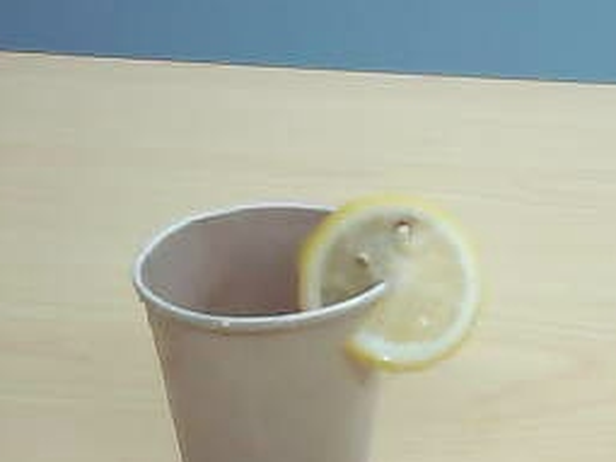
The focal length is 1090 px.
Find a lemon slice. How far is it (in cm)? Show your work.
Position in the image: (392, 240)
Endpoints: (328, 217), (462, 340)
Apparent size = √((462 − 328)² + (340 − 217)²) = 182 px
Physical size ≈ 5.1 cm
Distance from the camera = focal length × physical size ÷ apparent size = 1090 × 5.1 ÷ 182 = 30.5 cm
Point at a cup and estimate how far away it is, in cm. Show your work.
Position in the image: (269, 397)
Endpoints: (169, 410), (356, 362)
Apparent size = √((356 − 169)² + (410 − 362)²) = 193 px
Physical size ≈ 5.7 cm
Distance from the camera = focal length × physical size ÷ apparent size = 1090 × 5.7 ÷ 193 = 32.2 cm
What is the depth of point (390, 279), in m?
0.302
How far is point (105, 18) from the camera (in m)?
0.781
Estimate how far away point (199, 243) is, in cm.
33.6
